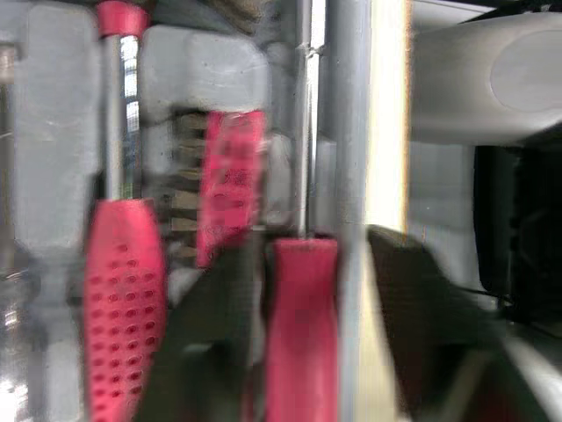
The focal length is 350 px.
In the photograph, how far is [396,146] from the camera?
0.137 m

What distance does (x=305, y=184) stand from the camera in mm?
113

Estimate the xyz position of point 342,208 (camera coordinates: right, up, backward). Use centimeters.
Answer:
(2.0, 0.1, -11.4)

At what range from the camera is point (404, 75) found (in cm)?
13.6

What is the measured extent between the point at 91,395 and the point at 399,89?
14.8 cm

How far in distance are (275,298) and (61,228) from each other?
0.064 meters

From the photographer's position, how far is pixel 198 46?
0.323 feet

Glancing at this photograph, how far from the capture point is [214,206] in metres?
0.105

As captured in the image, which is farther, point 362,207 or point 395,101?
point 395,101

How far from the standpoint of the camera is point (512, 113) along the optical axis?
0.244 m

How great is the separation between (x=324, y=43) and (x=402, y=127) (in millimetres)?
47

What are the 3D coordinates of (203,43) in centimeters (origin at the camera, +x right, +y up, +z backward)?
(-2.3, 4.8, -9.9)

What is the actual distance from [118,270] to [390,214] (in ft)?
0.325

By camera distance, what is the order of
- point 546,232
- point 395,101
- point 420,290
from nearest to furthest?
point 420,290, point 395,101, point 546,232

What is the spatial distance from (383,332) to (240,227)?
1.96 inches

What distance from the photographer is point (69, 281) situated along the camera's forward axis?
101 mm

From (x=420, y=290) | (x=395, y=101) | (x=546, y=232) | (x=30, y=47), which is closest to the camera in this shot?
(x=420, y=290)

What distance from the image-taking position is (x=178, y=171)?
0.104 m

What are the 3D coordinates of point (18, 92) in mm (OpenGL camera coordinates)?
(-69, 31, -90)

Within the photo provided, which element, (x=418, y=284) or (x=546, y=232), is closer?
(x=418, y=284)

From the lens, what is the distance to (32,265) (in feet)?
0.319

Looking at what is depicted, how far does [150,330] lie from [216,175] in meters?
0.049

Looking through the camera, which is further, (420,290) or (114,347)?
(114,347)
